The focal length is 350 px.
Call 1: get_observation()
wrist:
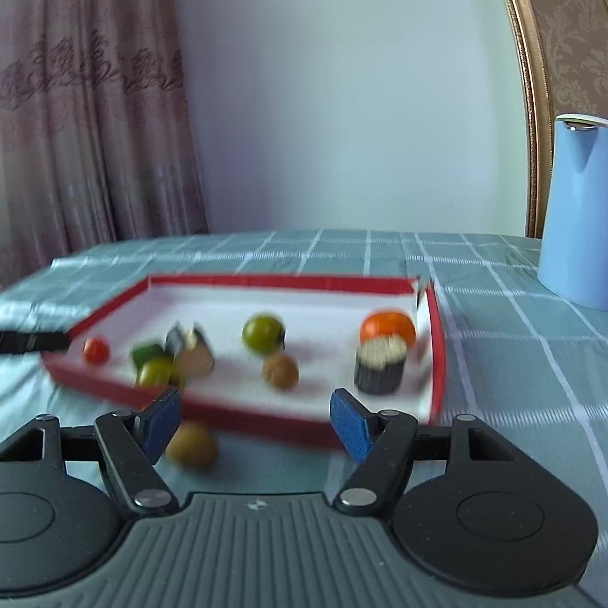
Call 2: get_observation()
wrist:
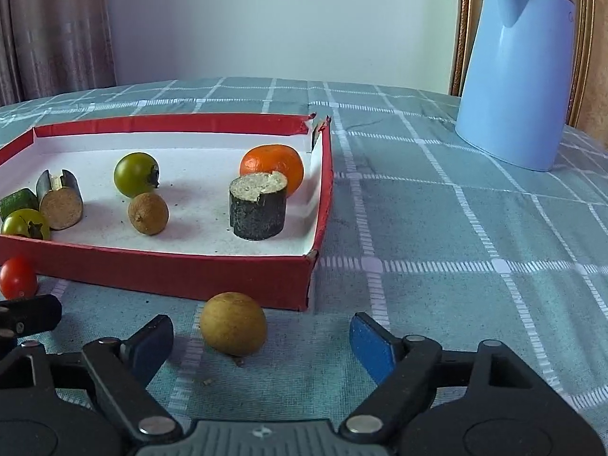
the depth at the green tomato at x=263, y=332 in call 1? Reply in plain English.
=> Close to 276 millimetres.
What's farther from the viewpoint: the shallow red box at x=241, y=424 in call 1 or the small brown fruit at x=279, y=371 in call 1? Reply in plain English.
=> That's the small brown fruit.
